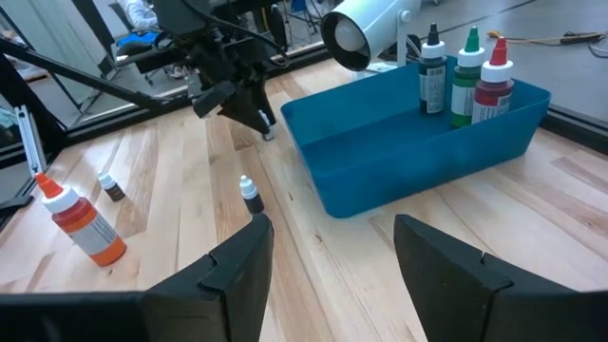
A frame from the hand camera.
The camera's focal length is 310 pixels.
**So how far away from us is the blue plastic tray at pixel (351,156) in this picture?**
About 41.2cm.

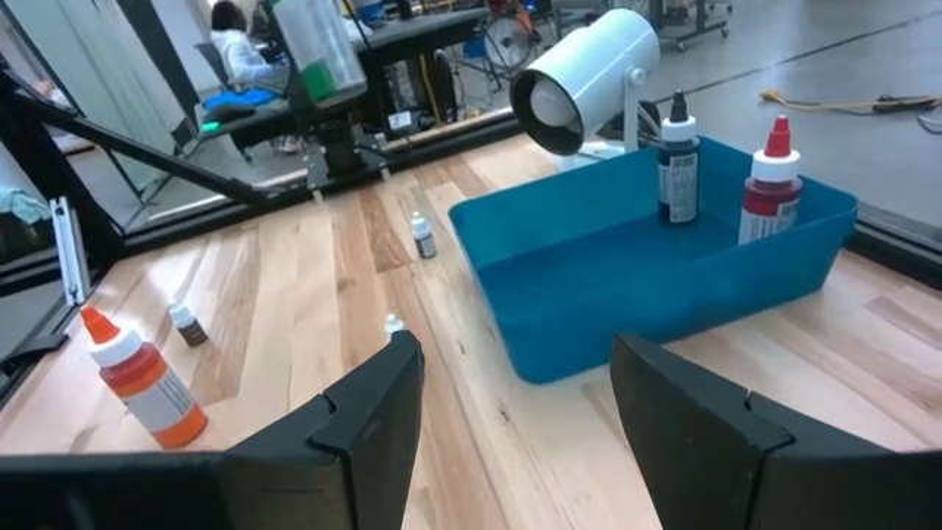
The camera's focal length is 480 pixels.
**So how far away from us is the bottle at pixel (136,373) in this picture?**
About 31.3cm.

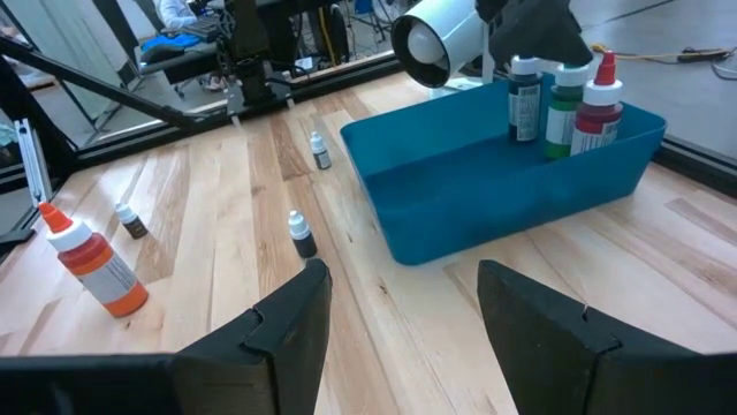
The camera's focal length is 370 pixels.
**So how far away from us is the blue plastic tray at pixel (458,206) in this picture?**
About 28.9cm.

